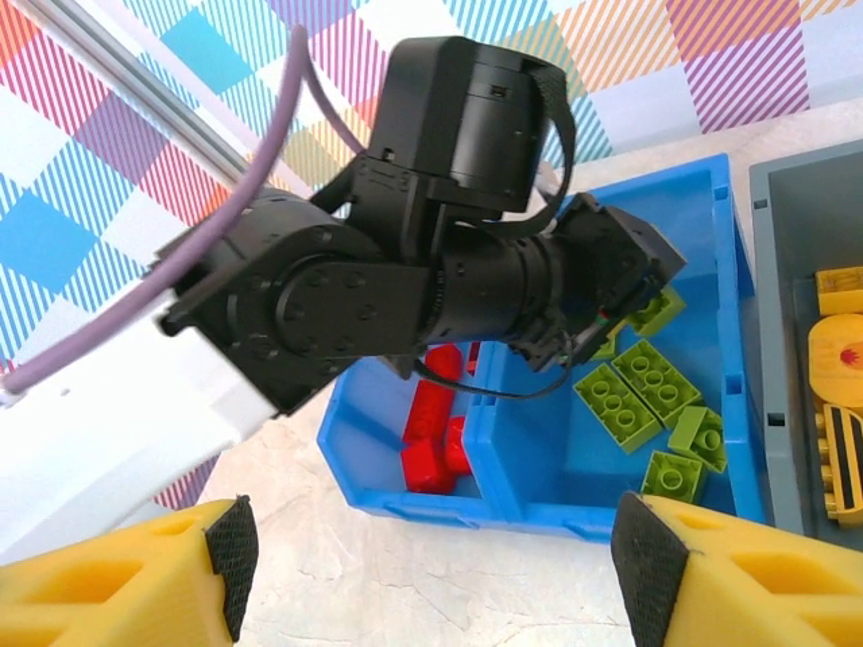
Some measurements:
<question>open gripper how much for the green lego near column 630, row 423? (Unit: millimeters)</question>
<answer>about 32 mm</answer>
<question>i need the depth for the blue bin near column 553, row 472
(Unit: millimeters)</question>
<answer>about 390 mm</answer>
<question>What is the length of the green lego near column 630, row 423 at its widest or tallest, whichever is longer? (Unit: millimeters)</question>
<answer>about 65 mm</answer>
